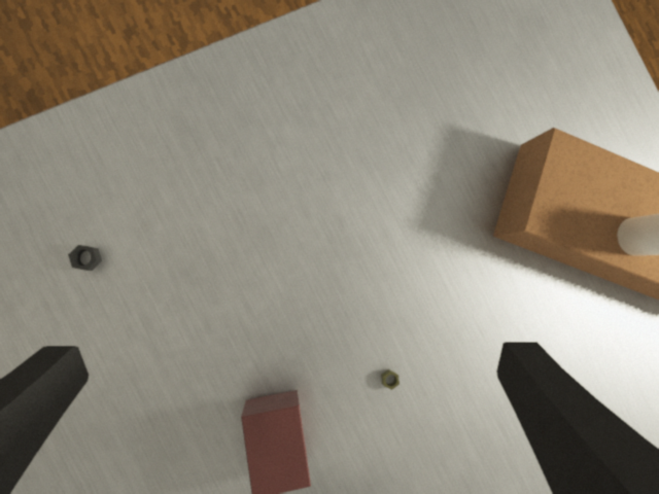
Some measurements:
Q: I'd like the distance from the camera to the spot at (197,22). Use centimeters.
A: roughly 109.8 centimeters
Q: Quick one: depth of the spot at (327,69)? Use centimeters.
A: roughly 23.2 centimeters
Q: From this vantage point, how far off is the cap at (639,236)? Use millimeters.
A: roughly 201 millimeters
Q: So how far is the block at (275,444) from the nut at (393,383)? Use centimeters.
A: roughly 7.7 centimeters
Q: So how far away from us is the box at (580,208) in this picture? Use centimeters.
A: roughly 21.3 centimeters
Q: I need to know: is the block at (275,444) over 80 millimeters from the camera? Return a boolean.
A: true
